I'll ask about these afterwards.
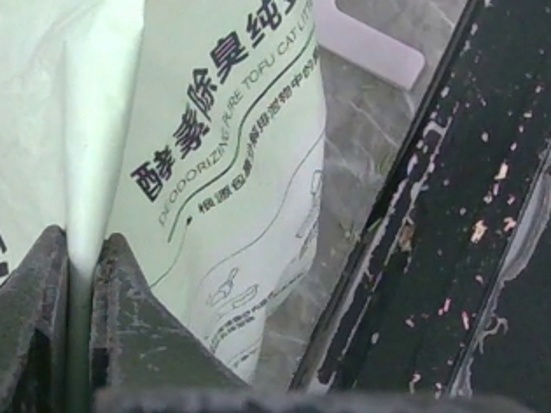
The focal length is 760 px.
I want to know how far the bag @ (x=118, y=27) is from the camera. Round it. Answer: 0.14 m
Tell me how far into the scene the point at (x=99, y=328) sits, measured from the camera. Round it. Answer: 0.09 m
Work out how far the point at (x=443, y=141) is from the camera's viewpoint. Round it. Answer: 0.41 m
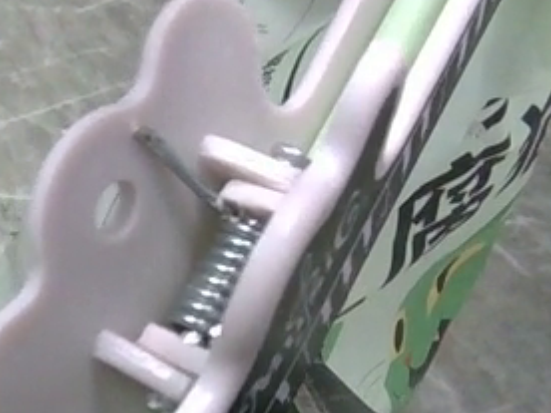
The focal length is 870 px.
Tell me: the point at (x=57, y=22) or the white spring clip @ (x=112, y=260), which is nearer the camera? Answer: the white spring clip @ (x=112, y=260)
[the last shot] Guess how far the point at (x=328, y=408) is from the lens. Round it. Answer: 0.11 m
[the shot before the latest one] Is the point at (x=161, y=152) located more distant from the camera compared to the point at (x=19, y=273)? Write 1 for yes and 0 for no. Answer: 1
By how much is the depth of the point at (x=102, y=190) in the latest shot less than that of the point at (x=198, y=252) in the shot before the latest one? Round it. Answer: 0.13 m
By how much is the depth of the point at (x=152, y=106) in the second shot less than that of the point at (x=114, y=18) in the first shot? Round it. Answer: 0.06 m
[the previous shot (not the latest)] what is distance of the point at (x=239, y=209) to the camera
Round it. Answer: 0.21 m
